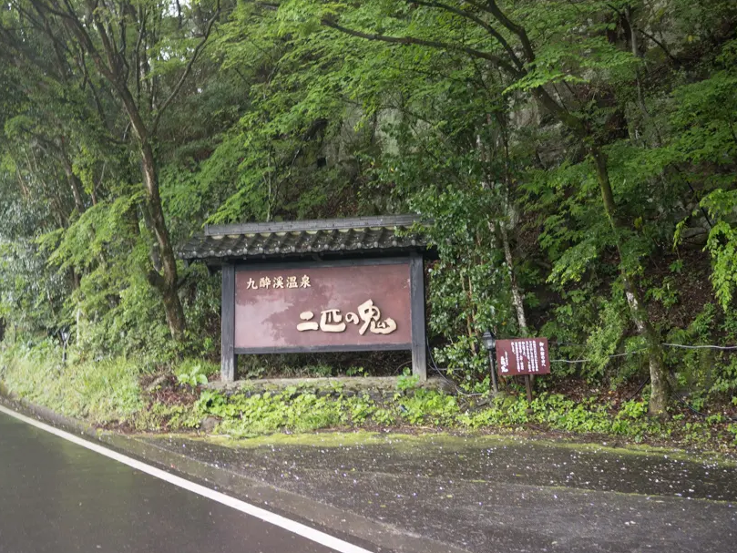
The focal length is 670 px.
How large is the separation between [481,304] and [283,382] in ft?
10.7

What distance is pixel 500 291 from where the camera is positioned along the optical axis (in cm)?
1021

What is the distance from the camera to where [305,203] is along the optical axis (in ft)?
48.6

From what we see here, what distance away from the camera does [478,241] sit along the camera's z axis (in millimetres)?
10386

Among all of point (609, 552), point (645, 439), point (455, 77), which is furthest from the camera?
point (455, 77)

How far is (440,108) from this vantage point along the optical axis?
1097 cm

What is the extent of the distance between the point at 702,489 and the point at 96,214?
10821 millimetres

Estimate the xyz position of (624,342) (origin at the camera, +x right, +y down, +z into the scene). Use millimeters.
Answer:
(3707, 948, 9843)

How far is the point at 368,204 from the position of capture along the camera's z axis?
14498 millimetres

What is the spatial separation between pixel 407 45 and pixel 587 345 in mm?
5137

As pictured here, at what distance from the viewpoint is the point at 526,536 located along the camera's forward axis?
15.5ft

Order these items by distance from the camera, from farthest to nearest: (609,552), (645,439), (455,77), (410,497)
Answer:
(455,77)
(645,439)
(410,497)
(609,552)

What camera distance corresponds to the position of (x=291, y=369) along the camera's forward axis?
11255 millimetres

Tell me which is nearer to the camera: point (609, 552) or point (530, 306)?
point (609, 552)

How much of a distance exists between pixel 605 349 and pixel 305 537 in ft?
20.9

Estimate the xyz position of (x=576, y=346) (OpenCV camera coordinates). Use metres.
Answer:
(3.18, 1.07, 10.40)

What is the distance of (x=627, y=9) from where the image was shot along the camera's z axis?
11.9m

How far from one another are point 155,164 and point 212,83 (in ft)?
10.7

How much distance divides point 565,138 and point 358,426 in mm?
7033

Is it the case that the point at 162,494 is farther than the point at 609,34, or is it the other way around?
the point at 609,34

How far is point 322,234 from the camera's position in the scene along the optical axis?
10.7 m

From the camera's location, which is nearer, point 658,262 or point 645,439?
point 645,439

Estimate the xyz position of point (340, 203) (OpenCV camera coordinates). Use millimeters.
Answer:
(-646, -1660, 15248)
